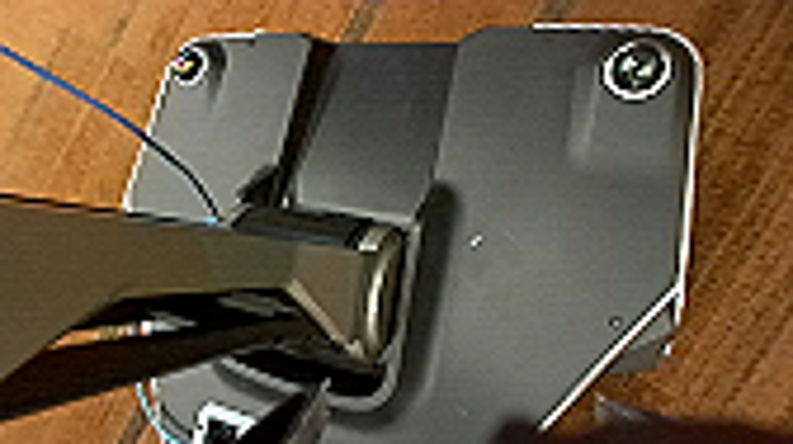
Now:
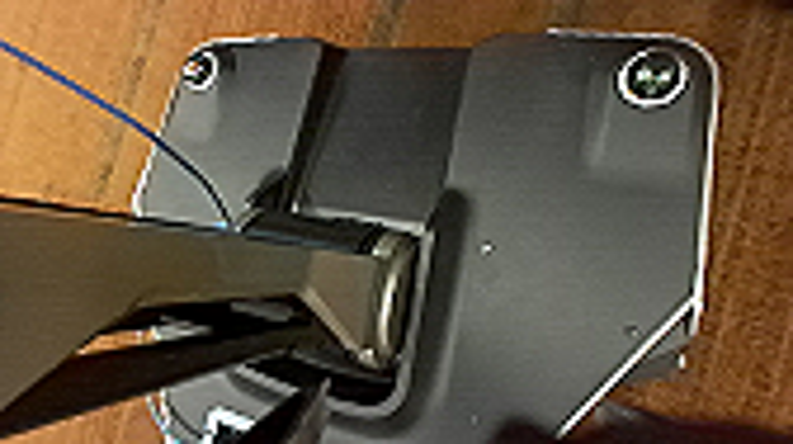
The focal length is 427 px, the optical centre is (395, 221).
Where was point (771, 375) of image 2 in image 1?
hidden
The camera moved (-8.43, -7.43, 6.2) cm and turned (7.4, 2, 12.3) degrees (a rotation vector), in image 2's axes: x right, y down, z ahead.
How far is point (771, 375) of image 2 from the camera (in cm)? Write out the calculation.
Same point in image 1: hidden, so can't triangulate
Depth ~ 54.7 cm
